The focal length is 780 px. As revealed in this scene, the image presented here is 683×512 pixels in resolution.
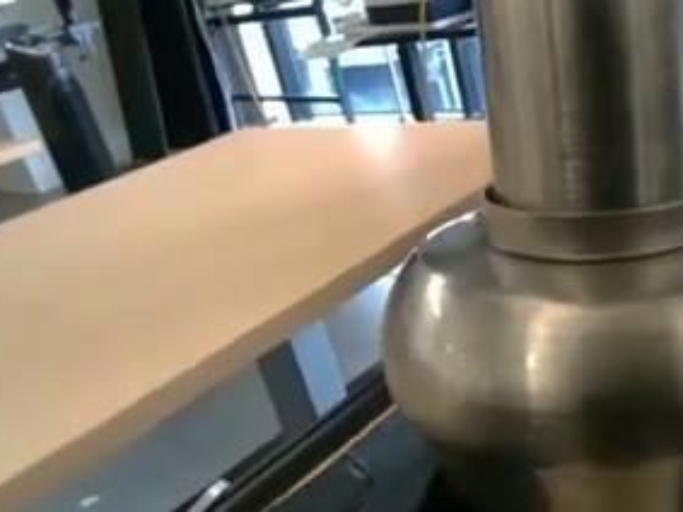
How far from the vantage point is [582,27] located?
0.194 feet

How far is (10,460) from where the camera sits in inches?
20.60

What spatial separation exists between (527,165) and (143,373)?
0.55 m

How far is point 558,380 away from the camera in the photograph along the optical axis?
2.37 inches

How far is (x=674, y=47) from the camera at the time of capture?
59 millimetres

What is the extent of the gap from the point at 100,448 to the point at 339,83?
3.23m

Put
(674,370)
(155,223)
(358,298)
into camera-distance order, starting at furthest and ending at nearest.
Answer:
(155,223), (358,298), (674,370)

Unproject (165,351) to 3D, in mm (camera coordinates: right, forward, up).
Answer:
(-125, 615, -70)

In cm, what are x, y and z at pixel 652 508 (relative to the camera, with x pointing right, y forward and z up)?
(2.5, 6.0, -2.1)

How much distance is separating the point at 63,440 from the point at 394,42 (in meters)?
1.91

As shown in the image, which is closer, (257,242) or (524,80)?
(524,80)

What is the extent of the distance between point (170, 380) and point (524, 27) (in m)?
0.53

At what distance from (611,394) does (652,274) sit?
0.42 inches

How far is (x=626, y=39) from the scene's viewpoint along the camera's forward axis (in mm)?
59

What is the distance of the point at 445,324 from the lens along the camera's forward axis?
68 mm

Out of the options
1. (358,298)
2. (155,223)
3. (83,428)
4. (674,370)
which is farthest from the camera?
(155,223)

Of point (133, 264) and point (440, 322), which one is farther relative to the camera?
point (133, 264)

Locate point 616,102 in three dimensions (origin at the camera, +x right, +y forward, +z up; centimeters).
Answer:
(2.2, 6.0, 1.2)

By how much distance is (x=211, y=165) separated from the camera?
1175 mm

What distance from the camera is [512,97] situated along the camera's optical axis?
0.07 m

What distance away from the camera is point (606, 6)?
0.191 feet

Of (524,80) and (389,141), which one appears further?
(389,141)
